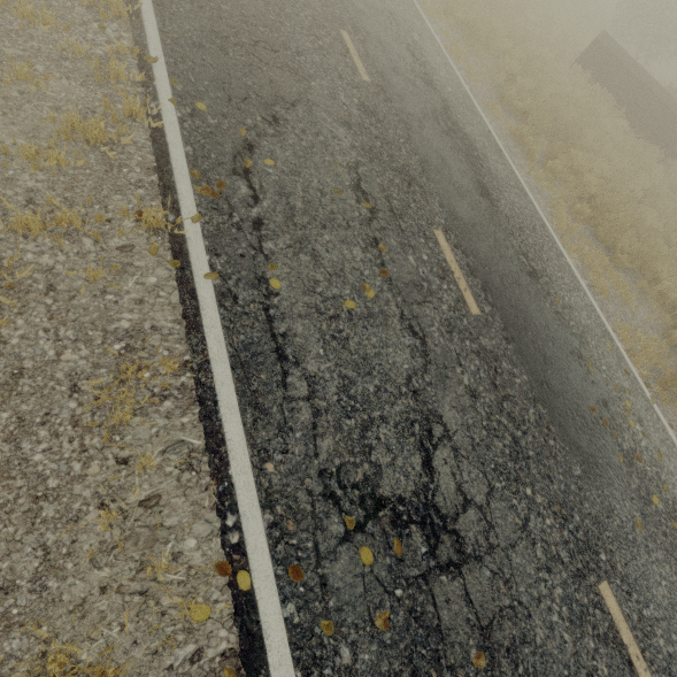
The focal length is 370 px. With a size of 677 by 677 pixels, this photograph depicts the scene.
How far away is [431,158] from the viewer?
6.76 metres

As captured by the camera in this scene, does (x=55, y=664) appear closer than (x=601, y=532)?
Yes

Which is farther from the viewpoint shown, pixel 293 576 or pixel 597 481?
pixel 597 481

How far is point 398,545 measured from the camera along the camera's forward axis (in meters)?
3.39

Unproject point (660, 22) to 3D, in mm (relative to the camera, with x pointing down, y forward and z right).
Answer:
(-17229, 20371, 17567)

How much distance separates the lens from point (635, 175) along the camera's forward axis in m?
12.4

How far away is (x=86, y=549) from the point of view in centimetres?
266

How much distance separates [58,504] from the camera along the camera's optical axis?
2705 millimetres

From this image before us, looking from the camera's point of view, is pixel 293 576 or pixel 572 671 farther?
pixel 572 671

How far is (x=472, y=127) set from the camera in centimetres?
831

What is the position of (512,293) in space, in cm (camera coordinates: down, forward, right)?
(-72, 595, 280)

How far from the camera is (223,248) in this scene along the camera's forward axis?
13.4 feet

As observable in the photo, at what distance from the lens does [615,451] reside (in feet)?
17.5

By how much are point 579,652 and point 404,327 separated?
149 inches

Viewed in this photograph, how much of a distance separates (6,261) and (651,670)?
25.1 feet

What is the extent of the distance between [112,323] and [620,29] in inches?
1230

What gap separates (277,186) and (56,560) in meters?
4.36

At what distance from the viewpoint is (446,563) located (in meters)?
3.51

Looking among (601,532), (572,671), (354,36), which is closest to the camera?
(572,671)

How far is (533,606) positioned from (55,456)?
4600mm

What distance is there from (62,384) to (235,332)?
1483mm

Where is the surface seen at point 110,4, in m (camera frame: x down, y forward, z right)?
(-4.74, 5.29, -3.23)

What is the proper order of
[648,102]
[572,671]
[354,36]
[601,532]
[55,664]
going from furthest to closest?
[648,102] → [354,36] → [601,532] → [572,671] → [55,664]
